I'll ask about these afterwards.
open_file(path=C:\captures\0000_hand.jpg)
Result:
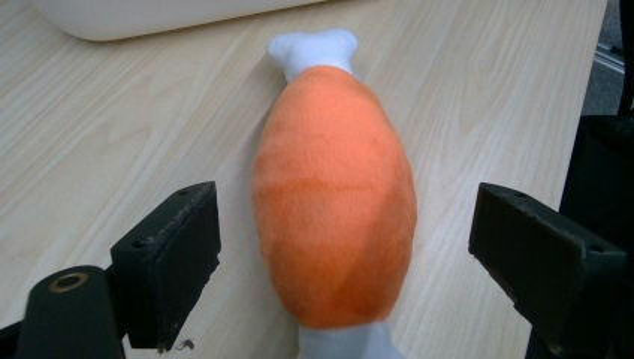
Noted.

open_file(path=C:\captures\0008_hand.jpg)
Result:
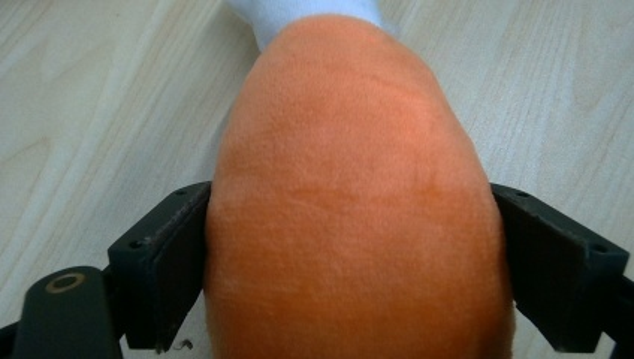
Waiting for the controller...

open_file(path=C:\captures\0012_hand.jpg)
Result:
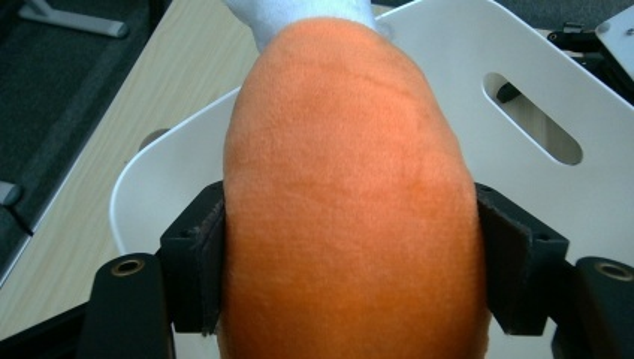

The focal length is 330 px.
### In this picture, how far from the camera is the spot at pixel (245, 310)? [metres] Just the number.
0.069

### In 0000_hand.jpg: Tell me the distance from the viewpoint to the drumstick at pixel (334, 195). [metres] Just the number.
0.131

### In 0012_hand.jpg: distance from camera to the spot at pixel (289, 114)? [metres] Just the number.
0.075

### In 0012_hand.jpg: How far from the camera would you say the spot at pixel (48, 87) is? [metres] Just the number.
1.210

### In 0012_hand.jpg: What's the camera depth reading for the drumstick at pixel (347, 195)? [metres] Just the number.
0.068

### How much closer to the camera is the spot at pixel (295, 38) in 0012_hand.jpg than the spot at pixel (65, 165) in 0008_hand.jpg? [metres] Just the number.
0.027

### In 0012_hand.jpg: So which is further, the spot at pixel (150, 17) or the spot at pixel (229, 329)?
spot at pixel (150, 17)

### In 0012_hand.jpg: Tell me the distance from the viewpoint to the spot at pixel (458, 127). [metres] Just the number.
0.275

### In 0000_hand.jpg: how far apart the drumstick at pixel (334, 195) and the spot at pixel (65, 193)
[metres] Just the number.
0.147

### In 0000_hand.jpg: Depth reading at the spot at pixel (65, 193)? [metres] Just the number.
0.171

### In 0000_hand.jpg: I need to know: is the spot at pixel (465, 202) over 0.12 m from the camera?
yes

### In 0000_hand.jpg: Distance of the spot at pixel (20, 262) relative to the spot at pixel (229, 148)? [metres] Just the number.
0.116

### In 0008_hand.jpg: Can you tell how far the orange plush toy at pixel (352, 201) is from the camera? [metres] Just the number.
0.069

